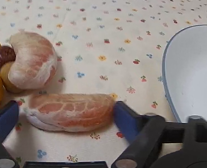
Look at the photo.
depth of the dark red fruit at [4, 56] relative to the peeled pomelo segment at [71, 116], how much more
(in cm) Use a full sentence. Along the viewing axis, the dark red fruit at [4, 56] lies beyond the peeled pomelo segment at [71, 116] by 3.1 cm.
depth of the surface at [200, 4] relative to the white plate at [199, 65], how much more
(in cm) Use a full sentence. Along the viewing axis, the surface at [200, 4] lies beyond the white plate at [199, 65] by 14.5 cm.
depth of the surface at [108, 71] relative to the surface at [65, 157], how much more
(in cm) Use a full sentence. Along the viewing axis, the surface at [108, 71] lies beyond the surface at [65, 157] by 6.3 cm.
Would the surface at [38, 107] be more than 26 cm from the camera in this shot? no
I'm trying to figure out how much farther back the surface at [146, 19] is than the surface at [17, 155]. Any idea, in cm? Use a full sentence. The depth gap between the surface at [17, 155] and the farther surface at [146, 19] is 14.4 cm.
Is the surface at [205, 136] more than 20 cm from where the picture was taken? no
